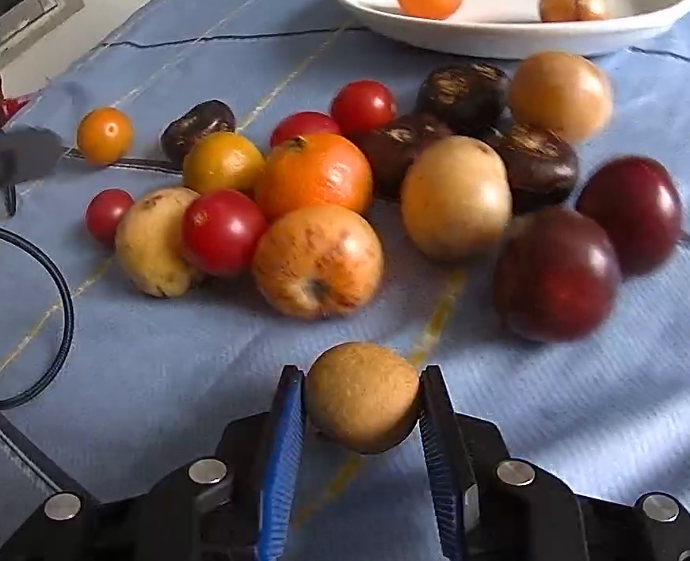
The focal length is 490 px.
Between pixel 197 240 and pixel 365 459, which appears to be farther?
pixel 197 240

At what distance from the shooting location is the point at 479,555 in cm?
6.6

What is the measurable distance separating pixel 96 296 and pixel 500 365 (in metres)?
0.169

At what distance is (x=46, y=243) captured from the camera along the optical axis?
242 millimetres

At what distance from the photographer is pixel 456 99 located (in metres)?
0.205

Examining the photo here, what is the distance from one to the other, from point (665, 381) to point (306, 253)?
116mm

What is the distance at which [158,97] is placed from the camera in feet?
1.097

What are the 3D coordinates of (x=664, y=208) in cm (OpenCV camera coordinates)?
(9.9, -2.1, 12.7)

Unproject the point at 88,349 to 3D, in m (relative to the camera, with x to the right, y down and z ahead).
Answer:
(-0.103, 0.028, 0.176)

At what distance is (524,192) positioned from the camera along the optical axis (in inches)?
6.66

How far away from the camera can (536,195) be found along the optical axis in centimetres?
16.8

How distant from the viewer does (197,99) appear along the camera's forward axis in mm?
313

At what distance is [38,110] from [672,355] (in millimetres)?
530

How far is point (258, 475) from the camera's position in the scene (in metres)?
0.080

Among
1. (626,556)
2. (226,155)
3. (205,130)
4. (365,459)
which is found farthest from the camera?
(205,130)

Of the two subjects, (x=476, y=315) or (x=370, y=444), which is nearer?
(x=370, y=444)

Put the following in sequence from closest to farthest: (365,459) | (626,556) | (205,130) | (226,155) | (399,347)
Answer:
1. (626,556)
2. (365,459)
3. (399,347)
4. (226,155)
5. (205,130)

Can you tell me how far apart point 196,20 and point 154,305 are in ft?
1.263

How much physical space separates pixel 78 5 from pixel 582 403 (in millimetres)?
1604

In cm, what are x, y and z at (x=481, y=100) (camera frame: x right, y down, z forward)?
(6.1, -8.1, 20.3)

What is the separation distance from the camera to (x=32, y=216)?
27.1 cm

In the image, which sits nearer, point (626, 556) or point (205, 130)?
point (626, 556)
